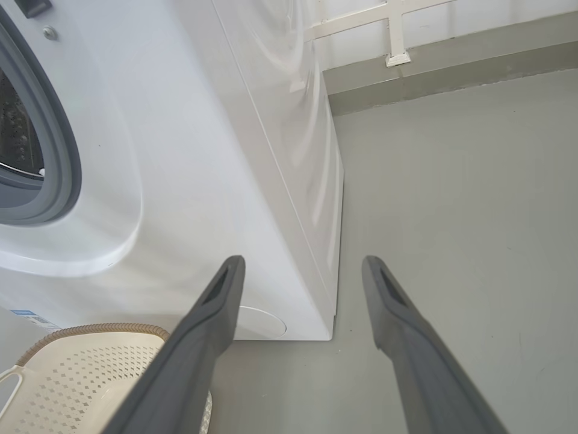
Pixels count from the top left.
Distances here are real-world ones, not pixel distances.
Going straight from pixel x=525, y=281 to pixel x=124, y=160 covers 489 millimetres.
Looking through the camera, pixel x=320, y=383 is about 381 millimetres away.
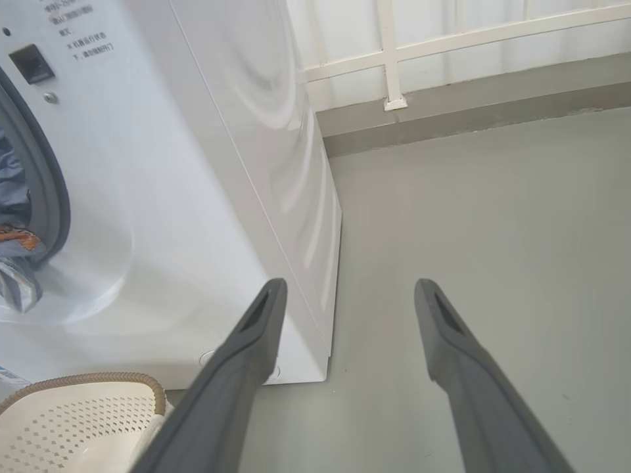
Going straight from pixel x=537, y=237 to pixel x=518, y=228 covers 34 millimetres.
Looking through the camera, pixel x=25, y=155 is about 265 millimetres away.
